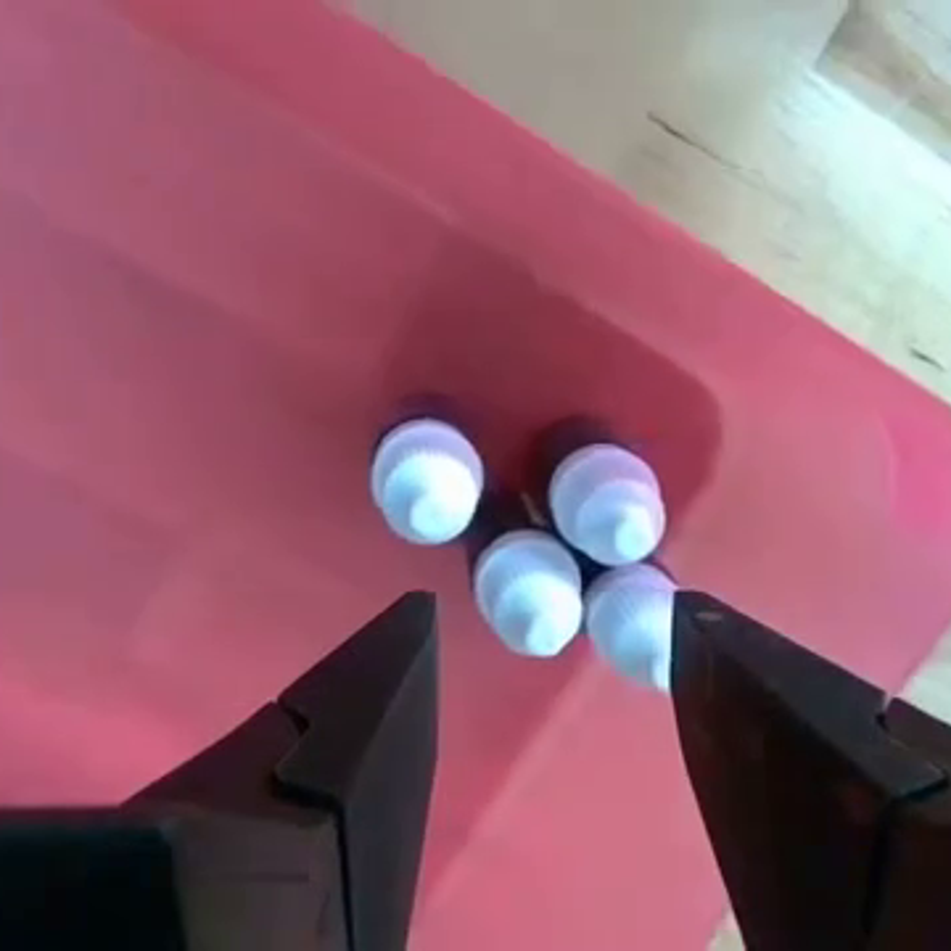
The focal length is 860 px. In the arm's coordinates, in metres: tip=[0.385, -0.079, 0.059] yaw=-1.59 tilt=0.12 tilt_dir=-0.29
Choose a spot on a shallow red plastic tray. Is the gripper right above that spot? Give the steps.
Shallow red plastic tray: at (64, 249)
Spot straight below the gripper: (542, 563)
Gap right in the picture ≈ -0.083 m
Gap up in the picture ≈ 0.046 m
Picture right, in the arm's axes = (cos(yaw), sin(yaw)) = (cos(-1.59), sin(-1.59)) = (-0.019, -1.000)
Picture up, in the arm's axes = (-sin(yaw), cos(yaw)) = (1.000, -0.019)
Move = gap right * picture right + gap up * picture up = -0.083 * (-0.019, -1.000) + 0.046 * (1.000, -0.019) = (0.048, 0.082) m
Target = tip + move = (0.385, -0.079) + (0.048, 0.082) = (0.433, 0.003) m
Distance to move = sqrt(0.048^2 + 0.082^2) = 0.095 m
Lined up (within 0.02 m)? 0.095 >= 0.02, so no
